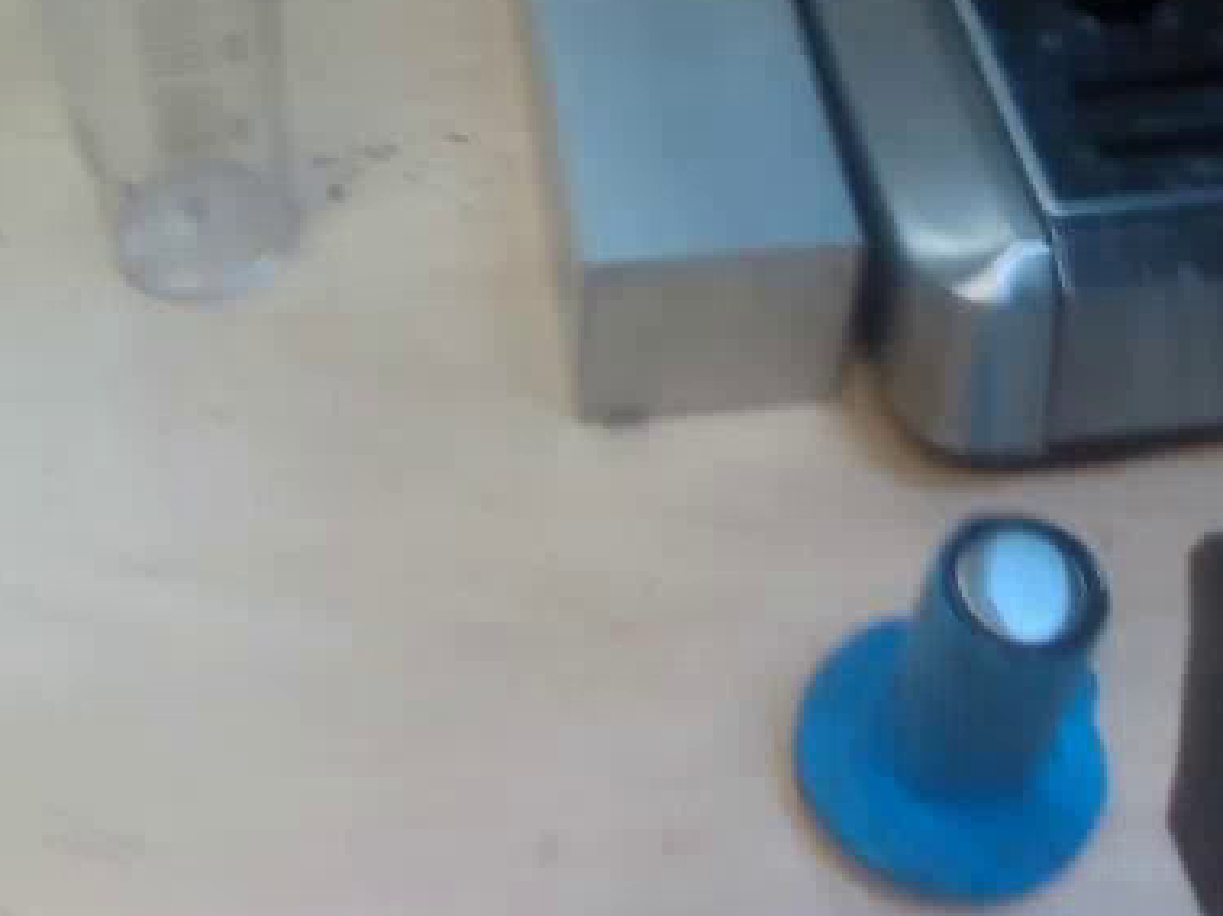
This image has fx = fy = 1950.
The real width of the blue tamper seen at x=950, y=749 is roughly 5cm.
